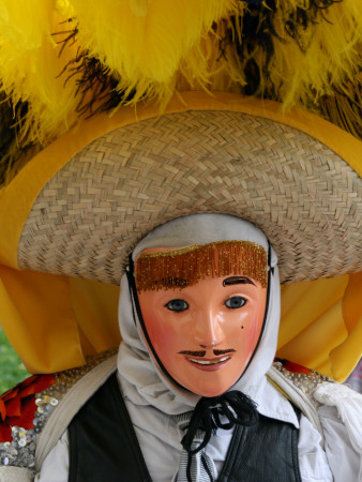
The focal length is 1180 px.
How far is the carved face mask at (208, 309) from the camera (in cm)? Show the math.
Edge pixels: (206, 243), (206, 397)
Physical span ≈ 16.9 cm
Apparent span = 397 - 243 = 154 px
Depth = focal length · physical span / apparent span = 1180 · 16.9 / 154 = 129.5 cm
